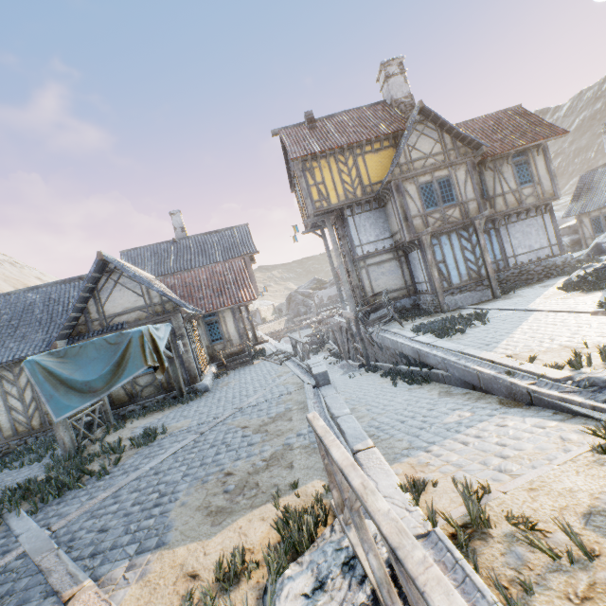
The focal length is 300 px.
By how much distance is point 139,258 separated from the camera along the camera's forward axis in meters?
23.1

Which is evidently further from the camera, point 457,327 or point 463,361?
point 457,327

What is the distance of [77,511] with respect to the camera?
18.1ft

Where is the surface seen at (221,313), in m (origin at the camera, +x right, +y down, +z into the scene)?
(-4.84, 0.64, 17.89)

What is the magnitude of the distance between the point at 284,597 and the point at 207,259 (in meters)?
22.4

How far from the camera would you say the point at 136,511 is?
499cm

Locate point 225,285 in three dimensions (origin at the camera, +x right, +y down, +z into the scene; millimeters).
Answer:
(-4775, -1084, 18750)

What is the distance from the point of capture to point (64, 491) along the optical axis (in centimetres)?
659

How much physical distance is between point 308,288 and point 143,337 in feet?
194

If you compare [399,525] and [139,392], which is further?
[139,392]

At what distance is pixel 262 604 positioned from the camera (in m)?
2.81

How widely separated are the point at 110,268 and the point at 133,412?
5799mm

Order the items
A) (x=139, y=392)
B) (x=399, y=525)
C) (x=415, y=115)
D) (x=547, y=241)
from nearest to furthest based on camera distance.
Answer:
(x=399, y=525) < (x=139, y=392) < (x=415, y=115) < (x=547, y=241)

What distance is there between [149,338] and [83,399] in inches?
91.5

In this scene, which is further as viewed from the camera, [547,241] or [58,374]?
[547,241]

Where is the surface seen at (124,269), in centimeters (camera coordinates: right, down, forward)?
(-693, -130, 1176)

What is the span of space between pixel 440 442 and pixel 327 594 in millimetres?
3223

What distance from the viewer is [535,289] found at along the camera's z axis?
14391 mm

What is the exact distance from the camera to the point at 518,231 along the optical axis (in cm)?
1661

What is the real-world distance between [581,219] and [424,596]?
1241 inches

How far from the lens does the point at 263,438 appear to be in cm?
640

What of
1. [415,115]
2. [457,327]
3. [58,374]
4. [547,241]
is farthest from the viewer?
[547,241]

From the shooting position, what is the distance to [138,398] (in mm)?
12148
